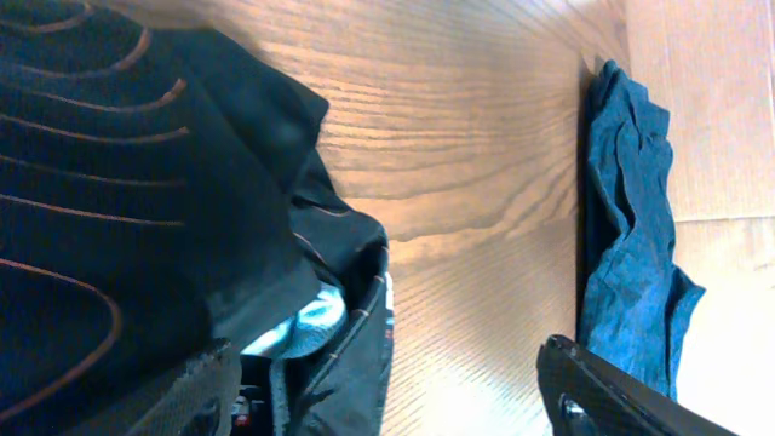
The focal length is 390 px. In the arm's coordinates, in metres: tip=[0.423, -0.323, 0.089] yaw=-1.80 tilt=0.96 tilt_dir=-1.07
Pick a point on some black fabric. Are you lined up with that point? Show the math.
Black fabric: at (178, 225)
Spot straight below the gripper: (260, 329)
Gap right in the image: about -0.036 m
Gap up in the image: about 0.032 m
Image right, in the arm's axes = (cos(yaw), sin(yaw)) = (cos(-1.80), sin(-1.80)) = (-0.227, -0.974)
Image up, in the arm's axes = (-sin(yaw), cos(yaw)) = (0.974, -0.227)
Move = gap right * image right + gap up * image up = -0.036 * (-0.227, -0.974) + 0.032 * (0.974, -0.227) = (0.039, 0.028) m
Goal = tip + move = (0.423, -0.323) + (0.039, 0.028) = (0.462, -0.295) m
Distance to move = sqrt(0.039^2 + 0.028^2) = 0.048 m
Lined up (within 0.02 m)? 0.048 >= 0.02, so no
